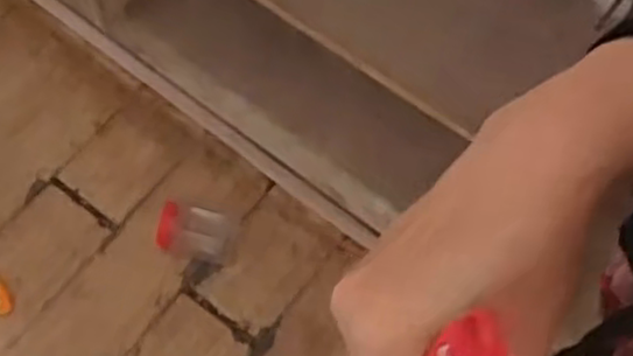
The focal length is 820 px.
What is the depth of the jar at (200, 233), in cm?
123.6
